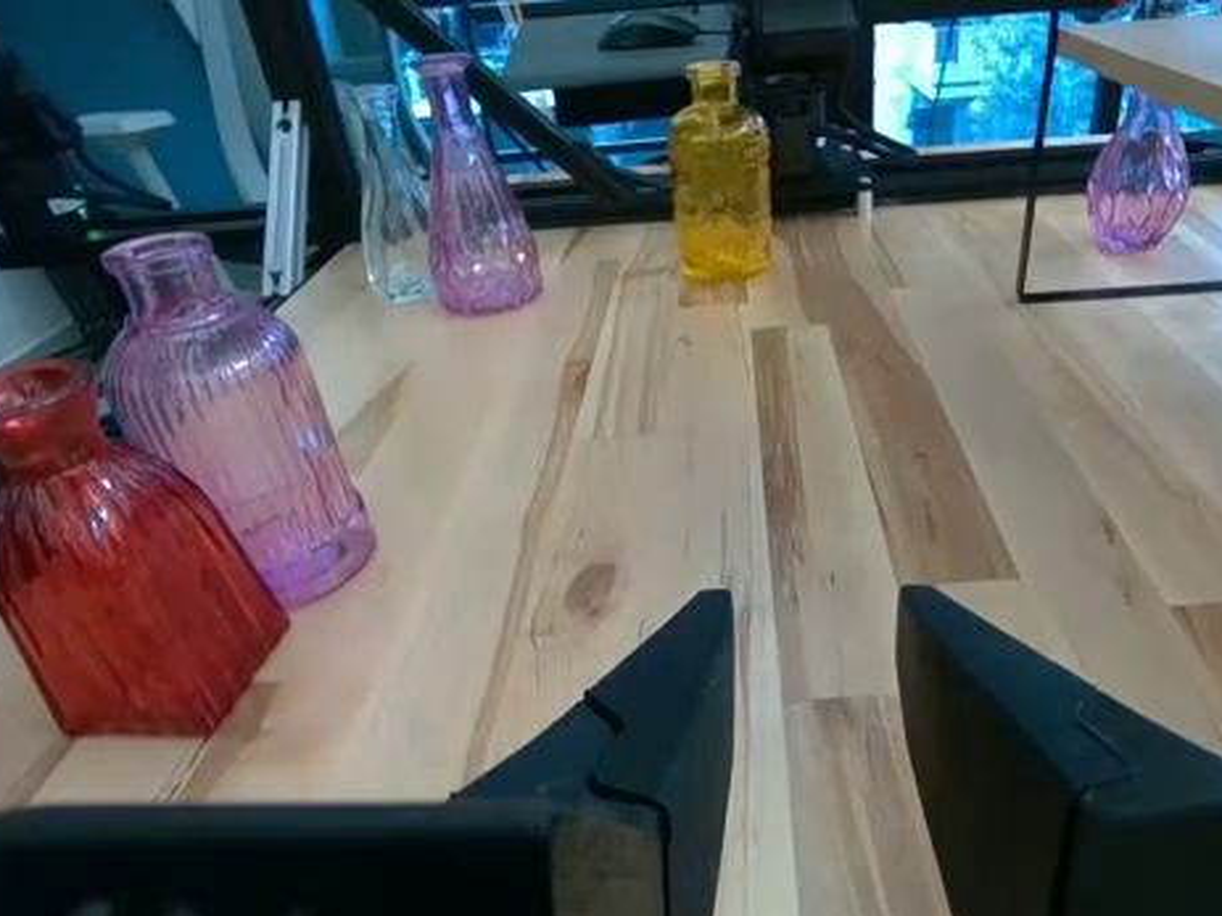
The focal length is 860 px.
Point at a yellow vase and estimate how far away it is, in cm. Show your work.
Location: (716, 135)
Edges: (719, 62), (719, 281)
Span in the image = 281 - 62 = 219 px
True span ~ 13.1 cm
Distance = focal length * true span / span in the image = 860 * 13.1 / 219 = 51.4 cm
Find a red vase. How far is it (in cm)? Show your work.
Location: (143, 616)
Edges: (9, 367), (206, 732)
Span in the image = sqrt((206 - 9)**2 + (732 - 367)**2) = 415 px
True span ~ 11.9 cm
Distance = focal length * true span / span in the image = 860 * 11.9 / 415 = 24.7 cm
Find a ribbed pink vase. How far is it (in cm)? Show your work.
Location: (212, 394)
Edges: (126, 297), (369, 554)
Span in the image = sqrt((369 - 126)**2 + (554 - 297)**2) = 354 px
True span ~ 11.8 cm
Distance = focal length * true span / span in the image = 860 * 11.8 / 354 = 28.7 cm
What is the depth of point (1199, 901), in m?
0.05
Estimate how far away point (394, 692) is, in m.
0.28
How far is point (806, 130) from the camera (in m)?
0.64
